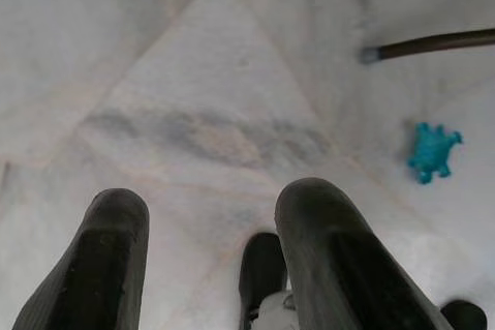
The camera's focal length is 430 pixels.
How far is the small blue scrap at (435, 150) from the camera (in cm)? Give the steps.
Actual size ~ 8.7 cm
Opposite edges: (428, 182), (441, 125)
Size in pixels = sqrt((441 - 428)**2 + (182 - 125)**2) = 58 px
Distance = focal length * actual size / size in pixels = 430 * 8.7 / 58 = 64.5 cm
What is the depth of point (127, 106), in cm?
65.7
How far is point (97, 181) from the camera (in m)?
0.65
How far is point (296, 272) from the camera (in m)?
0.09
